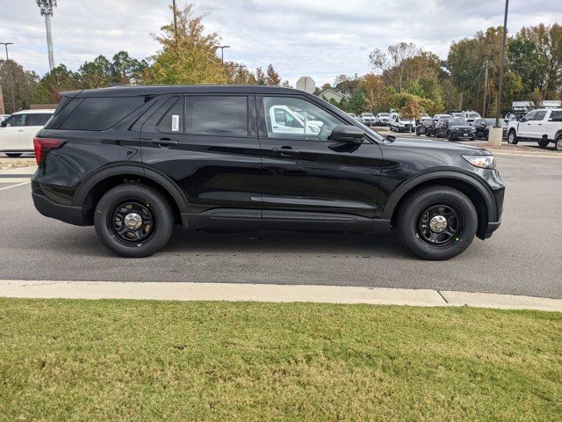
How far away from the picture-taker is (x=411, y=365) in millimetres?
2881

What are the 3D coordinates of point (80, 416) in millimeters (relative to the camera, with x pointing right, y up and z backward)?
(-977, -998, -2418)

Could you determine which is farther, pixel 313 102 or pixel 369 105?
pixel 369 105

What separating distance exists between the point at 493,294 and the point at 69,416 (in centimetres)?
351

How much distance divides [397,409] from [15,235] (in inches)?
225

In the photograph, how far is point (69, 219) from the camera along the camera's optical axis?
211 inches

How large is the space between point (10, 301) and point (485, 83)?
72.8 metres

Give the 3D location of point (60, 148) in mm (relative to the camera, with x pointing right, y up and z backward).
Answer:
(-2364, 672, -5316)

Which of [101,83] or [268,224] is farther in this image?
[101,83]

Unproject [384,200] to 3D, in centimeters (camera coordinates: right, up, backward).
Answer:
(108, 12, -521)

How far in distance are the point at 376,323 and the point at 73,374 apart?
195 cm

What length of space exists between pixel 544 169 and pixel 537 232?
32.5 ft

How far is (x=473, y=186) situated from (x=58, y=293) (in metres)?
4.18

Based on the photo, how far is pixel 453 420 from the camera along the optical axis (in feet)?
7.90

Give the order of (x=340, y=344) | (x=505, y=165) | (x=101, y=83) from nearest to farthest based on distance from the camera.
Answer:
(x=340, y=344) < (x=505, y=165) < (x=101, y=83)

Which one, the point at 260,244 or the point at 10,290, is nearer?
the point at 10,290

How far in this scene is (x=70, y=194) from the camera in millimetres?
5289

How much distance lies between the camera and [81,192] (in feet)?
17.2

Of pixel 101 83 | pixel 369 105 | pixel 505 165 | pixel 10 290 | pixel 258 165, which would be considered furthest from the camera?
pixel 369 105

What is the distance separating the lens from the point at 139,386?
266 cm

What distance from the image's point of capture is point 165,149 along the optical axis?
520 centimetres

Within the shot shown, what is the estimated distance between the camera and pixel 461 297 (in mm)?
4230

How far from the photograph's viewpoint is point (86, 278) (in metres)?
4.75
